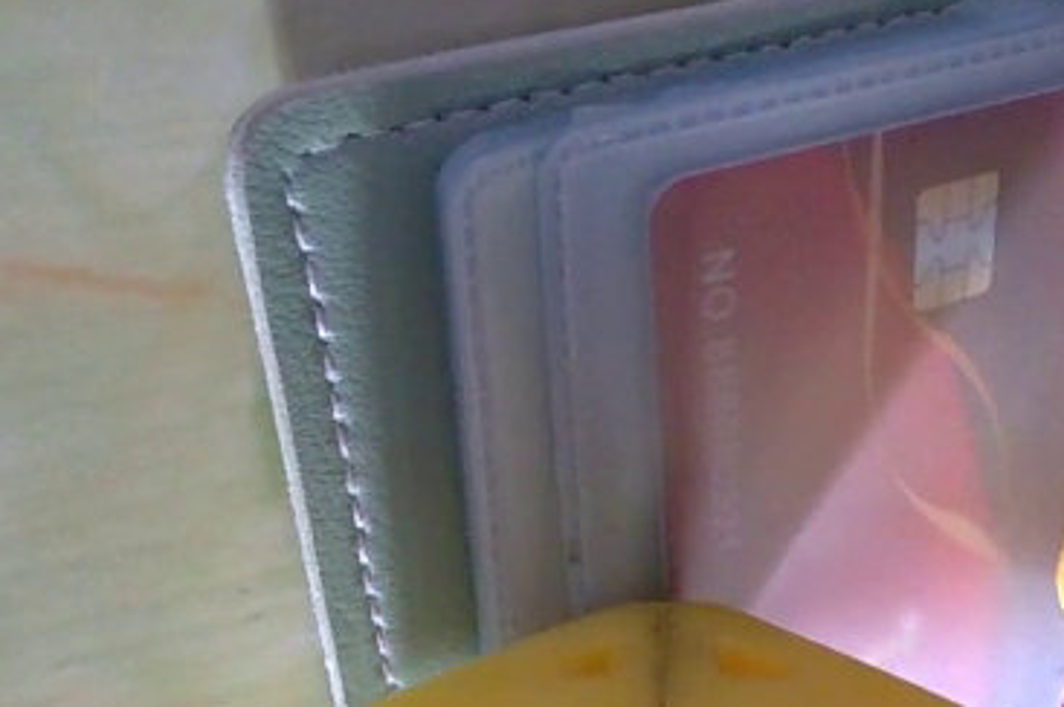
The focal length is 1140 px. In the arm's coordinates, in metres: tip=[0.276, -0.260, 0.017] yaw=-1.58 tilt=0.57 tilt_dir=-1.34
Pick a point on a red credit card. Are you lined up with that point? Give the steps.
Red credit card: at (911, 317)
Where the gripper would land: (662, 592)
Gap right in the picture ≈ 0.022 m
Gap up in the picture ≈ 0.021 m
Picture right, in the arm's axes = (cos(yaw), sin(yaw)) = (cos(-1.58), sin(-1.58)) = (-0.009, -1.000)
Picture up, in the arm's axes = (-sin(yaw), cos(yaw)) = (1.000, -0.009)
Move = gap right × picture right + gap up × picture up = 0.022 × (-0.009, -1.000) + 0.021 × (1.000, -0.009) = (0.021, -0.022) m
Target = tip + move = (0.276, -0.260) + (0.021, -0.022) = (0.297, -0.282) m
Distance to move = √(0.021² + (-0.022)²) = 0.030 m
Lined up (within 0.02 m)? 0.030 ≥ 0.02, so no
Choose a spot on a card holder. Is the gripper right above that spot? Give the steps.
Card holder: at (337, 157)
Where the gripper would land: (662, 592)
Gap right in the picture ≈ -0.023 m
Gap up in the picture ≈ 0.041 m
Picture right, in the arm's axes = (cos(yaw), sin(yaw)) = (cos(-1.58), sin(-1.58)) = (-0.009, -1.000)
Picture up, in the arm's axes = (-sin(yaw), cos(yaw)) = (1.000, -0.009)
Move = gap right × picture right + gap up × picture up = -0.023 × (-0.009, -1.000) + 0.041 × (1.000, -0.009) = (0.041, 0.023) m
Target = tip + move = (0.276, -0.260) + (0.041, 0.023) = (0.317, -0.237) m
Distance to move = √(0.041² + 0.023²) = 0.047 m
Lined up (within 0.02 m)? 0.047 ≥ 0.02, so no
